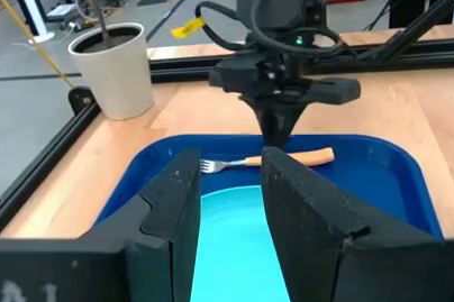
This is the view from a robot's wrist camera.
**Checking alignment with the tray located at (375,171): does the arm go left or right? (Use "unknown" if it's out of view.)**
Right.

